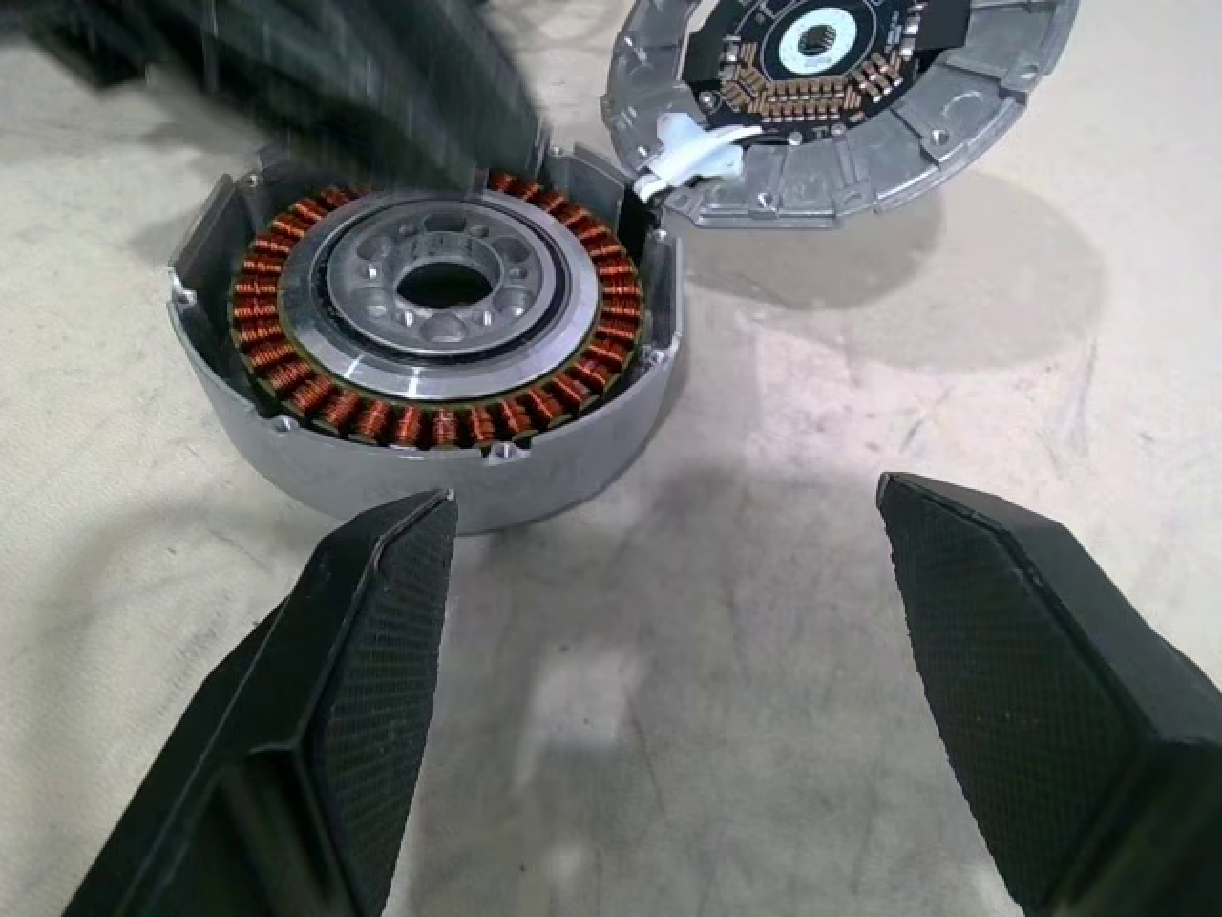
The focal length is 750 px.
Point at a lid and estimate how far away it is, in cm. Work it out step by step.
Location: (757, 113)
Endpoints: (602, 113), (1020, 113)
Size in pixels = 1020 − 602 = 418 px
Real size ≈ 6.7 cm
Depth = focal length × real size / size in pixels = 750 × 6.7 / 418 = 12.0 cm
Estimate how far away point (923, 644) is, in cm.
9.4
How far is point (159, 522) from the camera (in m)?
0.112
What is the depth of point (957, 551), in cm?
8.1
